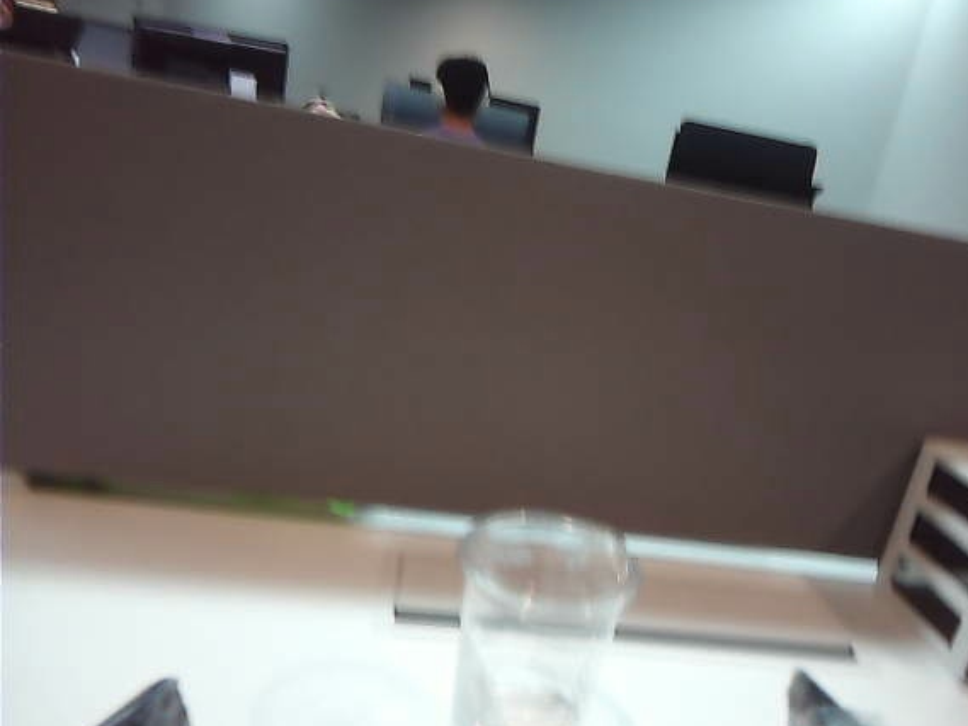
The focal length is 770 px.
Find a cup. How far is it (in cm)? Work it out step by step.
Location: (535, 658)
Opposite edges: (458, 653), (602, 662)
Size in pixels = √((602 - 458)² + (662 - 653)²) = 144 px
True size ≈ 7.4 cm
Distance = focal length × true size / size in pixels = 770 × 7.4 / 144 = 39.6 cm
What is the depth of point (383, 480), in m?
0.67
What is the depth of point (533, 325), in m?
0.63
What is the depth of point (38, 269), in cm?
57.4
